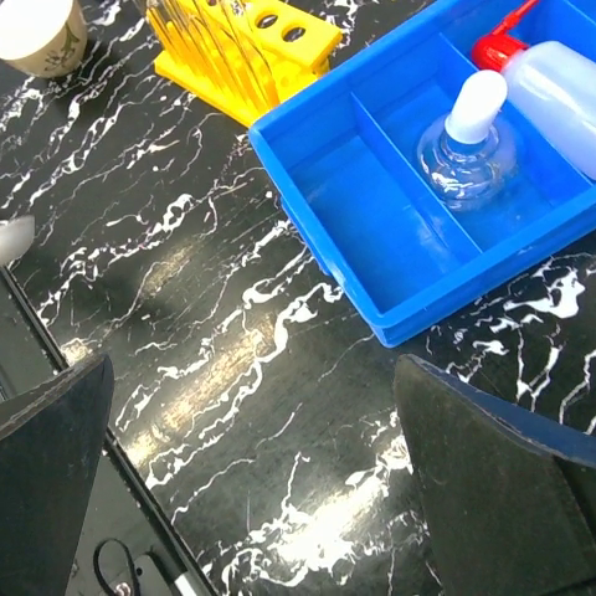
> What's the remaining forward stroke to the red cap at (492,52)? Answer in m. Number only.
0.321
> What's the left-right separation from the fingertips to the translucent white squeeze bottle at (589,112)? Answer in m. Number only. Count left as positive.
-0.235
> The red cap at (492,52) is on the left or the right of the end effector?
right
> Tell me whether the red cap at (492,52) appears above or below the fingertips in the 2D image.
above
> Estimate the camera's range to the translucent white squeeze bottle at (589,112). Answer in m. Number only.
0.337
